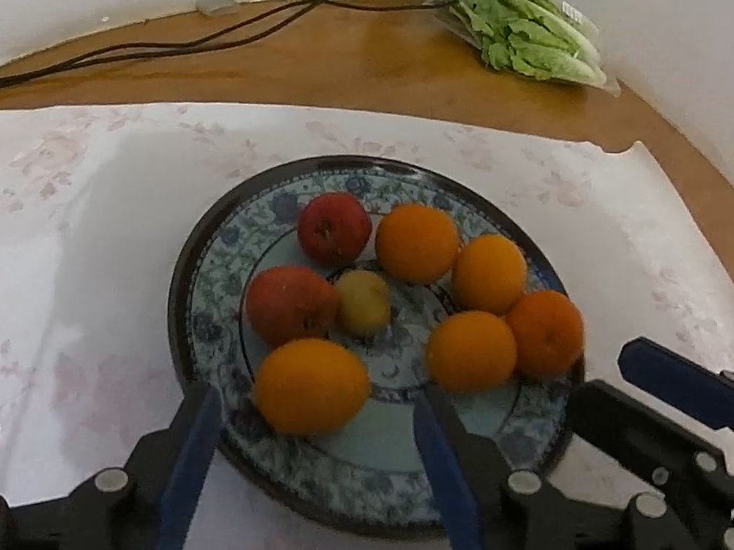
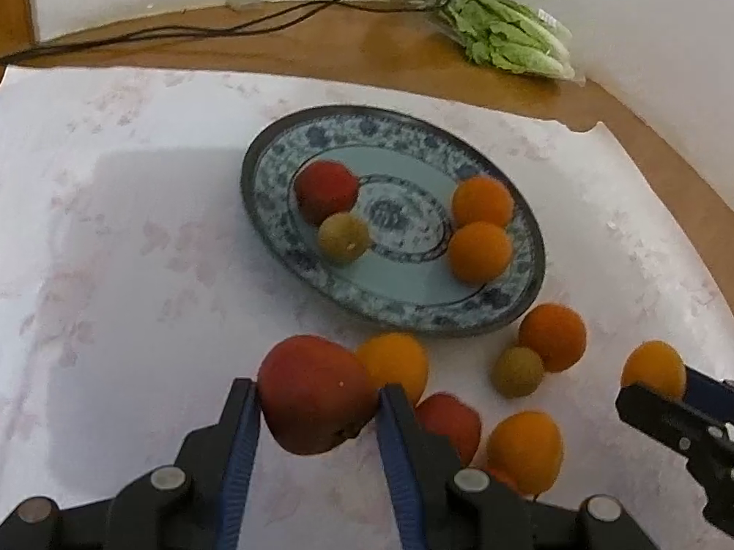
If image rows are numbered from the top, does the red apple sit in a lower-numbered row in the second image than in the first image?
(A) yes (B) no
B
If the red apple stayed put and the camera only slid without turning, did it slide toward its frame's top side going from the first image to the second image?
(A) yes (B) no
A
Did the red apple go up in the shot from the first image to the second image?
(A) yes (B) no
B
